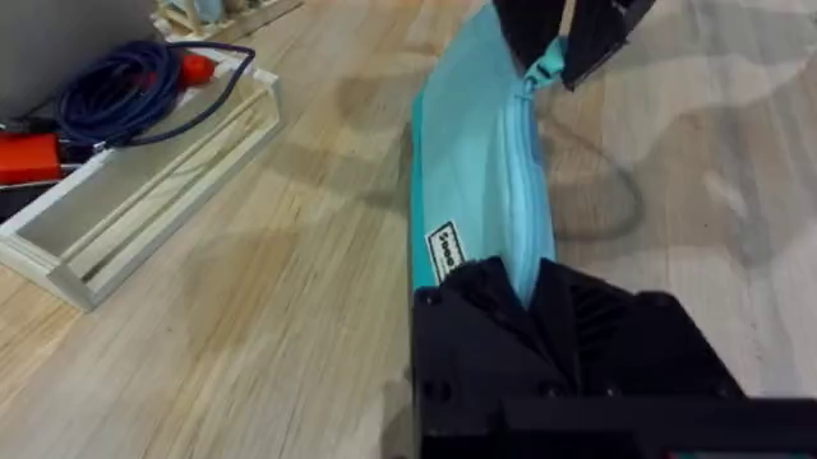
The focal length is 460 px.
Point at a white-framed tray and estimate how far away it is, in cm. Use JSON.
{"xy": [142, 180], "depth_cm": 29.0}
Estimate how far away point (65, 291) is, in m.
0.236
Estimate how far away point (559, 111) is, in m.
0.379
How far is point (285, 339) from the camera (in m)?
0.252
